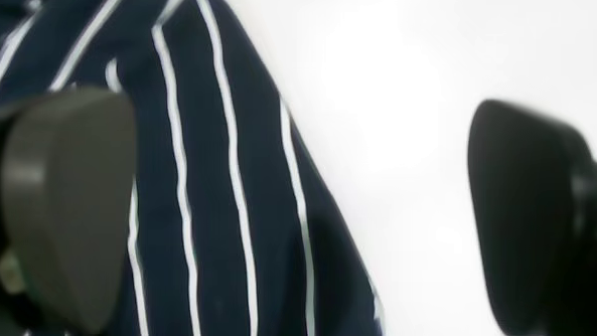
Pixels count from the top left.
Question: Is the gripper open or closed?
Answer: It is open.

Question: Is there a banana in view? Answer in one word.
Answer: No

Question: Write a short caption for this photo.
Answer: A dark navy cloth with thin white stripes lies on a plain white surface.

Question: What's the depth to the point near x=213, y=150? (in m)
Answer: 0.235

